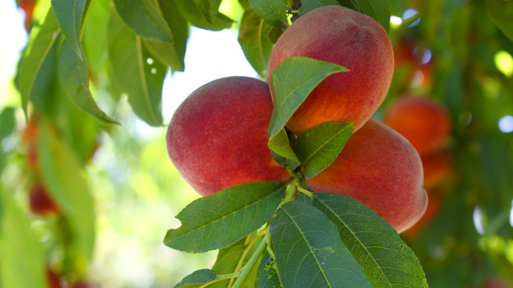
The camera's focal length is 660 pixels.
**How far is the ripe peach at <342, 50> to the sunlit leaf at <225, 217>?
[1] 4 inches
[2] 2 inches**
1

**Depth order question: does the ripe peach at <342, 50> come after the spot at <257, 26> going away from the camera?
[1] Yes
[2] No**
2

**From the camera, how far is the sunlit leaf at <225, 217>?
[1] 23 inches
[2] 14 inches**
2

